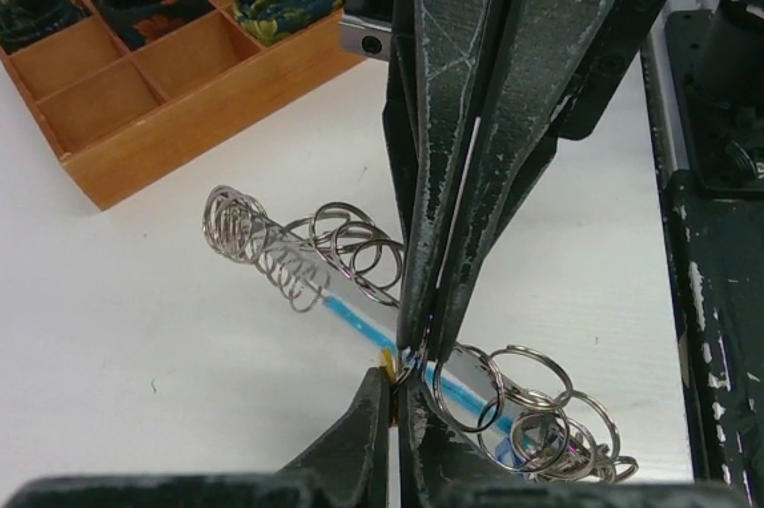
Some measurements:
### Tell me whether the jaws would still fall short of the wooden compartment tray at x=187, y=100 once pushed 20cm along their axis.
yes

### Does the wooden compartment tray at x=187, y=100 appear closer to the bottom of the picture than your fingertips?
No.

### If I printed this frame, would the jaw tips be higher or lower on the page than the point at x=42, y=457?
The jaw tips are higher in the frame.

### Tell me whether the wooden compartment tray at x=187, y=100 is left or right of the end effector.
Easy: left.

